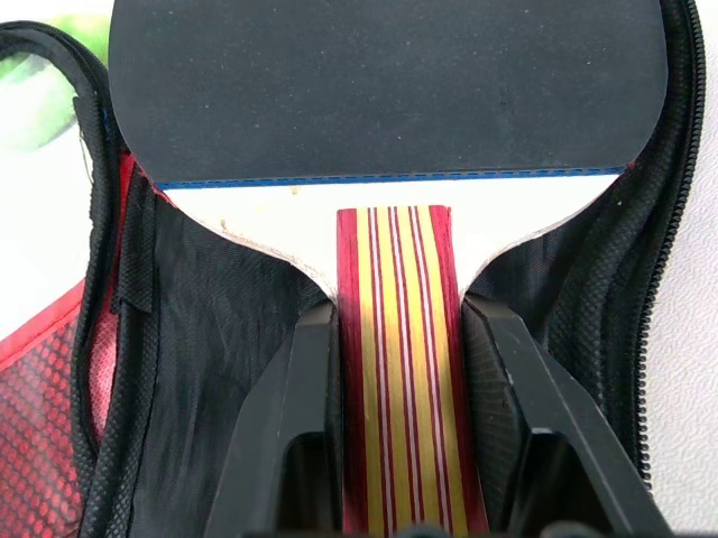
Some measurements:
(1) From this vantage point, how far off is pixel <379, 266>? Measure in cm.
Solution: 8.7 cm
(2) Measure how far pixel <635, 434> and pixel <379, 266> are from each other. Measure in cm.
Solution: 6.8 cm
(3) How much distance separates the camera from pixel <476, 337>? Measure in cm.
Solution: 7.7 cm
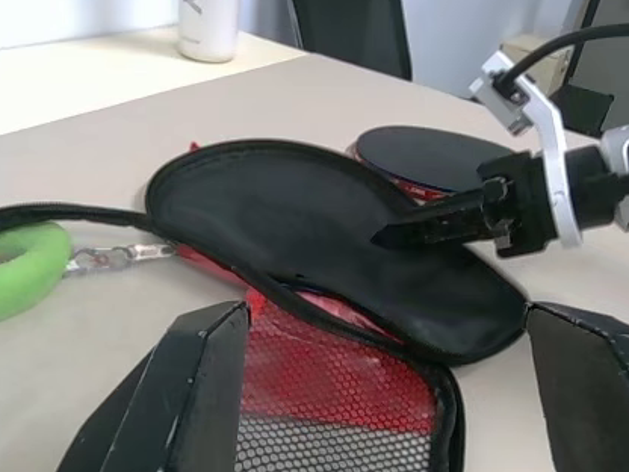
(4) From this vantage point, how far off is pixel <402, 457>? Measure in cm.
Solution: 25.6 cm
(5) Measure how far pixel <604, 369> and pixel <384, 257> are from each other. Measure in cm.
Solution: 32.9 cm
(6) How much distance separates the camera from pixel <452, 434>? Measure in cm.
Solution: 26.9 cm
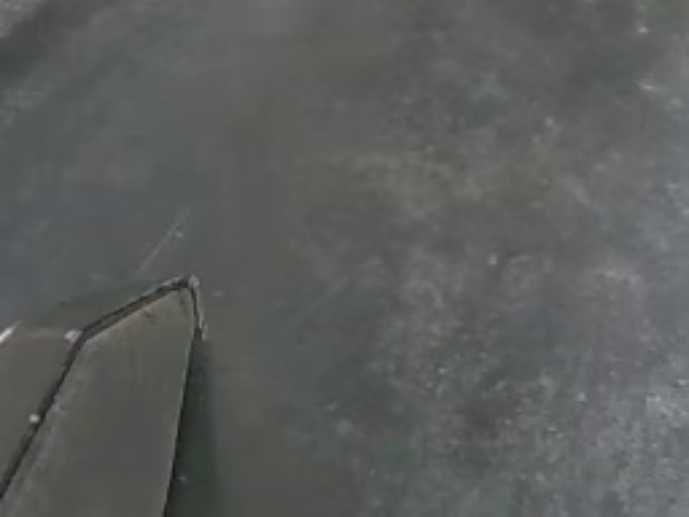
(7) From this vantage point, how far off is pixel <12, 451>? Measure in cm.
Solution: 6.9 cm
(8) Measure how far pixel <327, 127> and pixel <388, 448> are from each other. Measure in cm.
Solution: 4.2 cm
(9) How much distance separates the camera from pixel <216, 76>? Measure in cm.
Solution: 13.1 cm
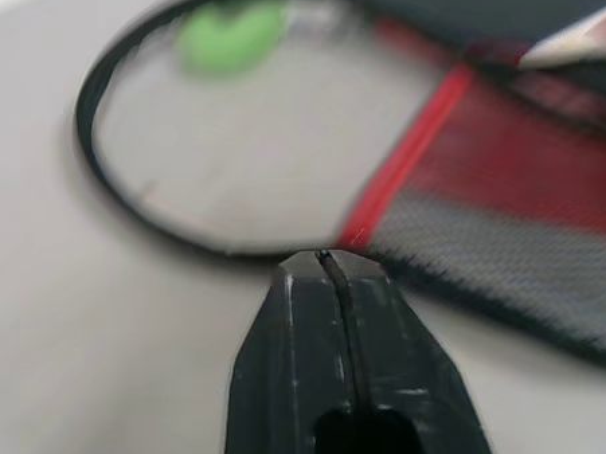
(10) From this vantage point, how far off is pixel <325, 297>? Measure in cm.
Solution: 7.3 cm
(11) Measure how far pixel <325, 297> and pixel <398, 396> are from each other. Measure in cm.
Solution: 1.8 cm
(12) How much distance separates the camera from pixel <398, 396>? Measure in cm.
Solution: 6.1 cm
